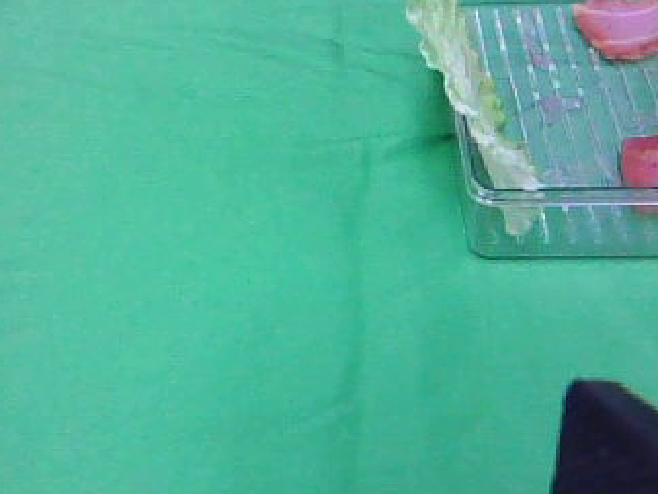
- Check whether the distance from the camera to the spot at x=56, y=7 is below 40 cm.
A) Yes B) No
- B
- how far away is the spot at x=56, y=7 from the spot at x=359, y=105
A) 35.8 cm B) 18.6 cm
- B
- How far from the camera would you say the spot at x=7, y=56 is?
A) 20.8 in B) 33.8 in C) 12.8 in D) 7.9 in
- A
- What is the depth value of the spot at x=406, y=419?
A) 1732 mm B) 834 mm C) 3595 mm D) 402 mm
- D
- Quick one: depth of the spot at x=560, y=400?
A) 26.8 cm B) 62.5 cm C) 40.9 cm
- C
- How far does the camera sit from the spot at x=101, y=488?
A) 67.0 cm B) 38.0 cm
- B
